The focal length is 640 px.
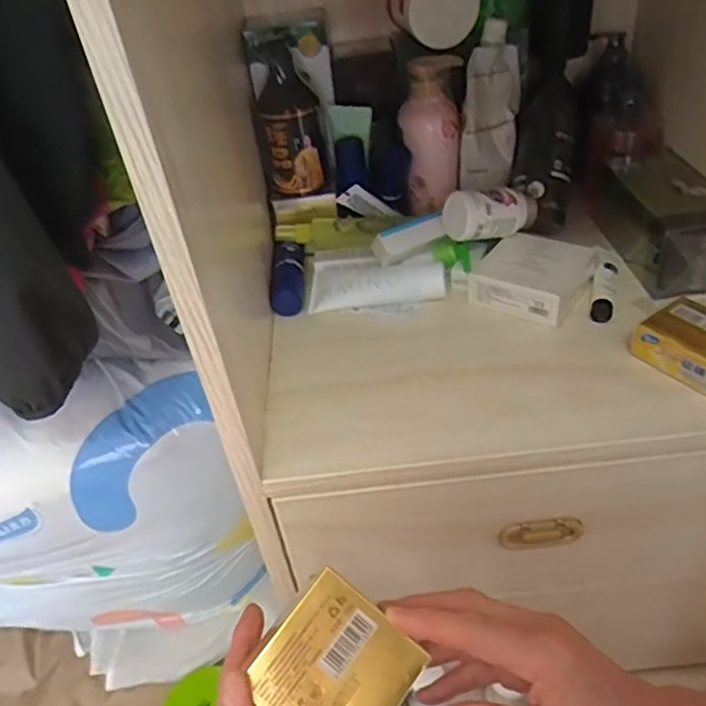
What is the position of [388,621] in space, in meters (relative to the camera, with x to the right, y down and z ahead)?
(0.019, 0.146, 0.346)

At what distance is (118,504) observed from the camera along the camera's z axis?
2.195 ft

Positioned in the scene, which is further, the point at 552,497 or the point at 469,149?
the point at 469,149

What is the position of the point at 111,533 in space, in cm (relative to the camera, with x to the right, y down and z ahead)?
(-25.9, 19.4, 68.6)

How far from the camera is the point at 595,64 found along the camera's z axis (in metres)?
0.769

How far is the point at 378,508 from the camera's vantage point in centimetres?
54.4

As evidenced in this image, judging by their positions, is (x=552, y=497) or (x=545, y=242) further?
(x=545, y=242)

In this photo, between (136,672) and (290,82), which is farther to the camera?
(136,672)

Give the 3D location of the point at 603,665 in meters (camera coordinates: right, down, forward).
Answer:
(0.130, 0.163, 0.332)

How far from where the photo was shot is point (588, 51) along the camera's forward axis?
759mm

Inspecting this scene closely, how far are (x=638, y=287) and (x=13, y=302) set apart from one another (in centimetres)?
56.3

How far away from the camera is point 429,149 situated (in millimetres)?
717

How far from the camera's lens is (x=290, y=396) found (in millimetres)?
587

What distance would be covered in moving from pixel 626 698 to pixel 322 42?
0.666 meters

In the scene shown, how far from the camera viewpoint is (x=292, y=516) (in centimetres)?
54.1

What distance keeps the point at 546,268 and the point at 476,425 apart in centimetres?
20.7

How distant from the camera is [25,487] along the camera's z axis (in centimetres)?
64.8

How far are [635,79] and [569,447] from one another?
1.496 ft

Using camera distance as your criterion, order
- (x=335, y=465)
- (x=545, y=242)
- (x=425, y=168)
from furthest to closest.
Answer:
1. (x=425, y=168)
2. (x=545, y=242)
3. (x=335, y=465)

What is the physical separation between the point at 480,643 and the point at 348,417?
257 millimetres

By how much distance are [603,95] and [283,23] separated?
1.287ft

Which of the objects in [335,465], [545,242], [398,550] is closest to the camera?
[335,465]

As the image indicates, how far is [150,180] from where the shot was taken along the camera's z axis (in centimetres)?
34.8
